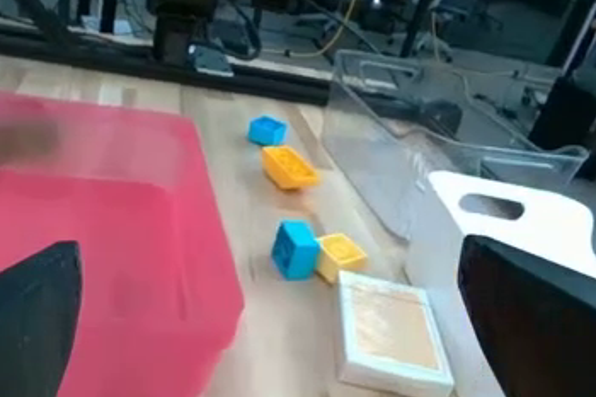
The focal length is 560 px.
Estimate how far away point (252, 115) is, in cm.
70.0
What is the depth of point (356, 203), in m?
0.552
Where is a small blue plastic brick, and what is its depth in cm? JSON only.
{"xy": [297, 247], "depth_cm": 40.4}
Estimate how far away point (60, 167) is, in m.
0.478
